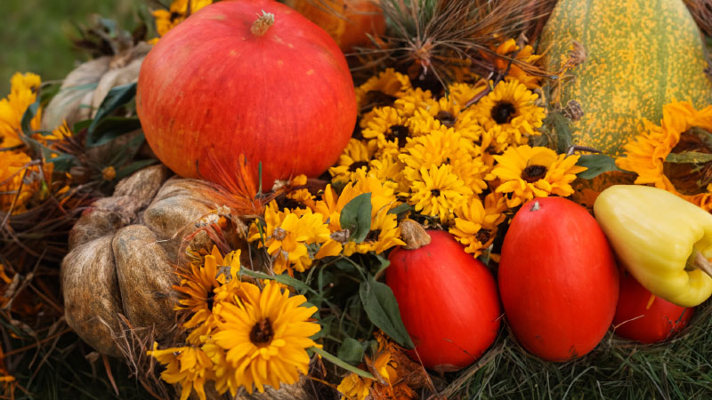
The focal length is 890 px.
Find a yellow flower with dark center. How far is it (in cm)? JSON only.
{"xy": [266, 337], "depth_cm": 69.7}
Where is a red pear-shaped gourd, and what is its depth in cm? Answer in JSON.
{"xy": [444, 301], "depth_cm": 77.6}
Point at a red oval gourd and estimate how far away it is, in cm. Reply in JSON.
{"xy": [556, 279], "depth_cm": 76.0}
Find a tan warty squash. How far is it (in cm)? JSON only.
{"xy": [131, 256], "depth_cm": 77.9}
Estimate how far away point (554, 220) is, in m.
0.767
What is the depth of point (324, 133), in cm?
85.1
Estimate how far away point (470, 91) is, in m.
0.929
